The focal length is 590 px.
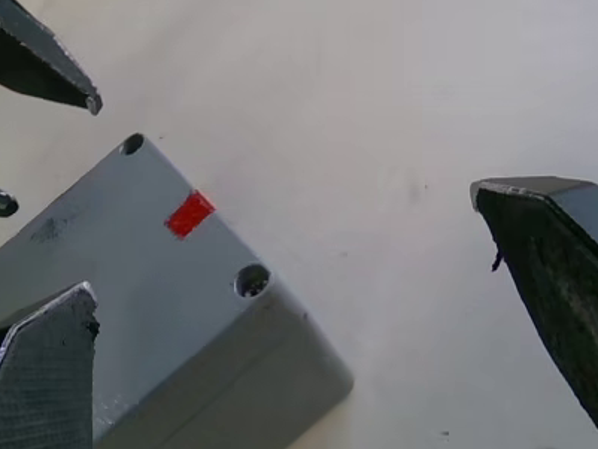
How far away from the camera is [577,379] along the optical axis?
82mm

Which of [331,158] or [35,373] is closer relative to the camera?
[35,373]

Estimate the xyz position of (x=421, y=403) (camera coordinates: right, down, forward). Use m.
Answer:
(0.030, 0.044, 0.146)

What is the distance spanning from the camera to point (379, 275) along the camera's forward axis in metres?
0.170

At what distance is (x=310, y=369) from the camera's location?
0.138 meters

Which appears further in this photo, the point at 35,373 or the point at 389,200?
the point at 389,200

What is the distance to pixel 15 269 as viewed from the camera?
152mm

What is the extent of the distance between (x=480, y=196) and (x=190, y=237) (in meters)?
0.063

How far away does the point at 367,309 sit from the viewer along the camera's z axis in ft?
0.543

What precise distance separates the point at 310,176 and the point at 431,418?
0.089m

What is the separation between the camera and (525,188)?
8.8 centimetres

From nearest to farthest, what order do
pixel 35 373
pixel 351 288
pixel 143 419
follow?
1. pixel 35 373
2. pixel 143 419
3. pixel 351 288

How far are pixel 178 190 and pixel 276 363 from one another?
49 millimetres

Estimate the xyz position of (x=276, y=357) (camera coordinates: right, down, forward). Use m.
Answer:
(-0.005, 0.029, 0.129)

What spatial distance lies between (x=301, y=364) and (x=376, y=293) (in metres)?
0.040

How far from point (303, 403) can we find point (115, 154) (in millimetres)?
85

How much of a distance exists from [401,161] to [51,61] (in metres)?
0.109

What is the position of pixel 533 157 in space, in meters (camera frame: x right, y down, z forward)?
(0.069, -0.020, 0.182)

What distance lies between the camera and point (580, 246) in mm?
75

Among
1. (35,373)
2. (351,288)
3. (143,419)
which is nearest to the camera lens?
(35,373)

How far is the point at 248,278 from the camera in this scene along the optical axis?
11.9 cm

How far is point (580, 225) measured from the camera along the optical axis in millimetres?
76
